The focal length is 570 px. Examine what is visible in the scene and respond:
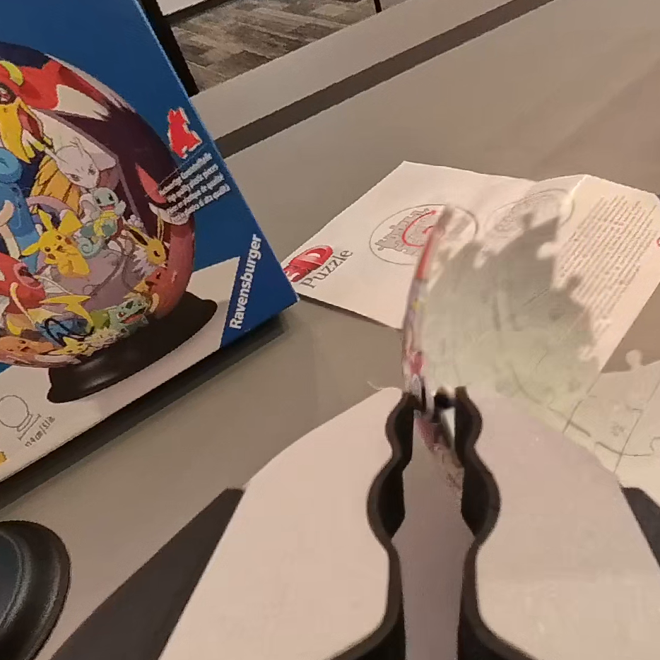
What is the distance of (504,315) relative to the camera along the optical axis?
174mm

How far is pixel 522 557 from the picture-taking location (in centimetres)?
7.2

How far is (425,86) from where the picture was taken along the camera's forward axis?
0.529m

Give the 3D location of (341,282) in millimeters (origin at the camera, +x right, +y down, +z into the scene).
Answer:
(11, -24, 336)

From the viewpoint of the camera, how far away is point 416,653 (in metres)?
0.164

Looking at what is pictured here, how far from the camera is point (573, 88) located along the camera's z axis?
44.5cm

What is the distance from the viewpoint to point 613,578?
0.067 m

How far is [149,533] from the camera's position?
240 millimetres

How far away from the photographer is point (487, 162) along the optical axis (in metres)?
0.397

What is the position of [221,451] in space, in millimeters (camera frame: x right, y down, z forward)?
(-46, 56, 264)

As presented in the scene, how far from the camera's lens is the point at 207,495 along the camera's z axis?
0.246m

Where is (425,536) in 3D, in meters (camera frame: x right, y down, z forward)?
(0.036, 0.076, 0.196)
